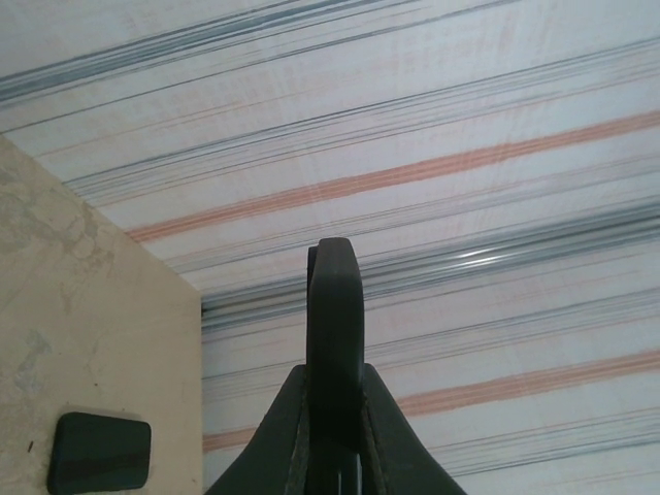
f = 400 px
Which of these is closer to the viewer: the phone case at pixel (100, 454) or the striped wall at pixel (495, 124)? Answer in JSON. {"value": "phone case"}
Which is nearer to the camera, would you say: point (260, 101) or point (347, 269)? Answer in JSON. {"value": "point (347, 269)"}
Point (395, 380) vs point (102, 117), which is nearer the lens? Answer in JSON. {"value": "point (102, 117)"}
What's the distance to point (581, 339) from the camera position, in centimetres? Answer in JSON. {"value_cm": 73.0}
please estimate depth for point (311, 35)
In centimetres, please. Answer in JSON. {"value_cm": 36.9}
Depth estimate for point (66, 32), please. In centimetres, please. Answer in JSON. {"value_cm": 33.0}
